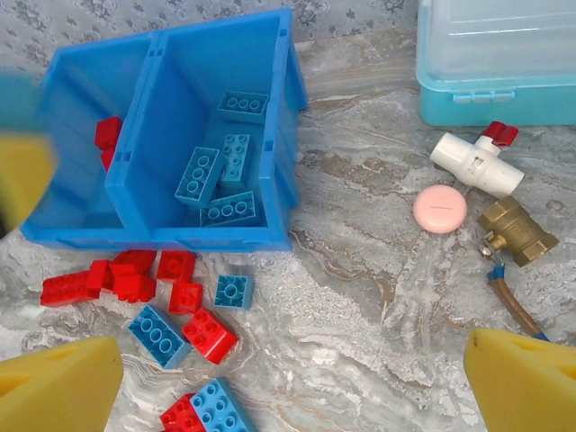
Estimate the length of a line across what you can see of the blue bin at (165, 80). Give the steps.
Actual size ≈ 24.7 cm
Opposite edges: (163, 248), (166, 30)
Size in pixels = √((166 − 163)² + (248 − 30)²) = 218 px
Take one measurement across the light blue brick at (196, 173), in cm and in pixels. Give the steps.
Actual size ≈ 4.0 cm
Opposite edges: (185, 169), (216, 183)
Size in pixels = √((216 − 185)² + (183 − 169)²) = 34 px
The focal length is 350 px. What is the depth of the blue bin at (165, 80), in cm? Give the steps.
Distance = focal length × actual size ÷ size in pixels = 350 × 24.7 ÷ 218 = 39.7 cm
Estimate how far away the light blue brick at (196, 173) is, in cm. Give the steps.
Distance = focal length × actual size ÷ size in pixels = 350 × 4.0 ÷ 34 = 41.2 cm
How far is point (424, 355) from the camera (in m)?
0.307
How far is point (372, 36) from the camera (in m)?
0.471
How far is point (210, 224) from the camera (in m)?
0.390
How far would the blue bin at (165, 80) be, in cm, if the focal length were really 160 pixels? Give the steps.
Distance = focal length × actual size ÷ size in pixels = 160 × 24.7 ÷ 218 = 18.1 cm
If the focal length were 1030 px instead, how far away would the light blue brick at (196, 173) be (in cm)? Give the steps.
Distance = focal length × actual size ÷ size in pixels = 1030 × 4.0 ÷ 34 = 121.2 cm
